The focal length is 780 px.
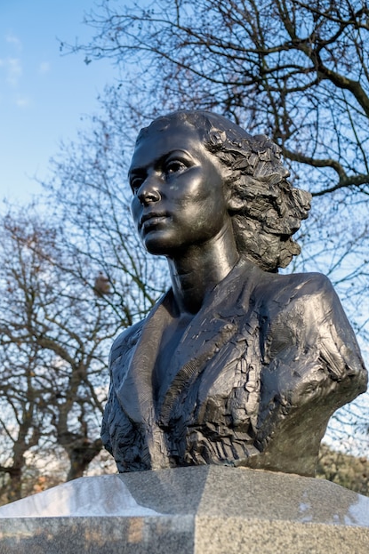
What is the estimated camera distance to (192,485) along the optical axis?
2697mm

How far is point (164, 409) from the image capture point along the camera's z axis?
127 inches

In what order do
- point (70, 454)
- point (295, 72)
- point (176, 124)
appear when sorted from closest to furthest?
1. point (176, 124)
2. point (295, 72)
3. point (70, 454)

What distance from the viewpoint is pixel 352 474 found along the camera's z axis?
37.1 feet

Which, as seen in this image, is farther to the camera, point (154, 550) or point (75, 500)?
point (75, 500)

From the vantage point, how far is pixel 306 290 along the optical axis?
3293 millimetres

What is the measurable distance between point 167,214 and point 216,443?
3.42 feet

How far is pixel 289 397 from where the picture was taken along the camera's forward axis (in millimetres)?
2996

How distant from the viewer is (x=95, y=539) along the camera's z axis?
2626 millimetres

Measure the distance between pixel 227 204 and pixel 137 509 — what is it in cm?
160

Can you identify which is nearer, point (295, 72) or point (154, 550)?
point (154, 550)

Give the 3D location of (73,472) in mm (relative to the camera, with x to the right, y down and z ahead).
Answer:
(-1669, 2937, 11709)

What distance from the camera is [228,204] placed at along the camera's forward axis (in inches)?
145

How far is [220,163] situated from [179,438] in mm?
1308

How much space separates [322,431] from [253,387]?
44cm

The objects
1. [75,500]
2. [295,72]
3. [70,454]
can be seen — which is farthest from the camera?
[70,454]

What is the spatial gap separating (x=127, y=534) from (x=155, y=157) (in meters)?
1.75

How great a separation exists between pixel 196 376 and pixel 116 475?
0.51m

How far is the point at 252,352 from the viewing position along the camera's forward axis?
3172 mm

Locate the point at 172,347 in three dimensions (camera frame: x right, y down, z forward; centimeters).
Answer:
(-6, 32, 352)

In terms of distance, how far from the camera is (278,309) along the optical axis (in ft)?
10.6

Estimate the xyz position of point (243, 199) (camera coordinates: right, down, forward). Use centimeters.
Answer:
(28, -37, 373)
